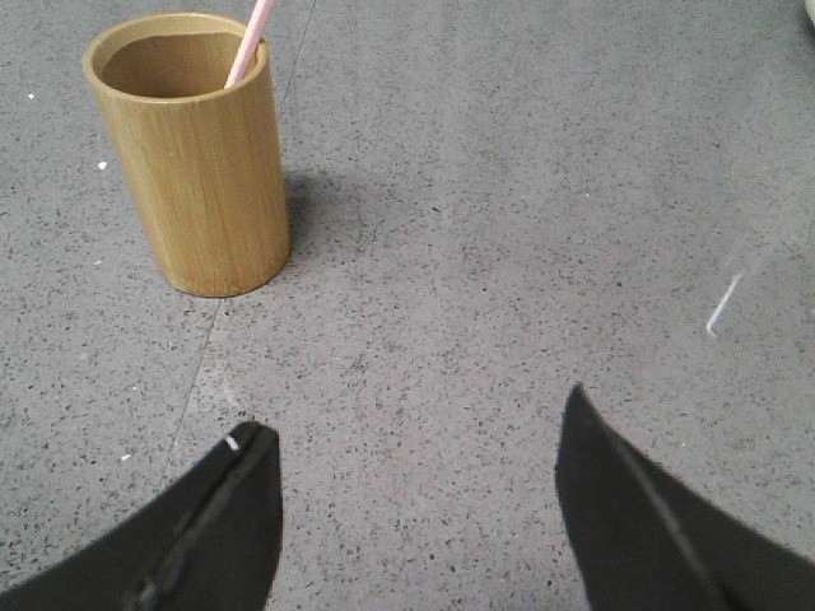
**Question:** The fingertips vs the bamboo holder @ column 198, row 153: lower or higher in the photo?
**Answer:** The fingertips are lower in the photo.

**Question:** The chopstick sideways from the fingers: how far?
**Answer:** 7.7 centimetres to the left, more or less.

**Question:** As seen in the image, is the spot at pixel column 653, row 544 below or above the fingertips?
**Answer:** The spot at pixel column 653, row 544 appears below the fingertips in the image.

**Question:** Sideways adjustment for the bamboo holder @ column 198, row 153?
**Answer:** I'd say 9.8 centimetres to the left.

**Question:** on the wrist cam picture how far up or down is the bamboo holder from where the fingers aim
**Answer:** I'd say 2.9 centimetres up.

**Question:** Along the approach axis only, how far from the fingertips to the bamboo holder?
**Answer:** I'd say 19.3 centimetres.

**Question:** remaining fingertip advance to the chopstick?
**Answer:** The chopstick is 22.3 centimetres ahead.

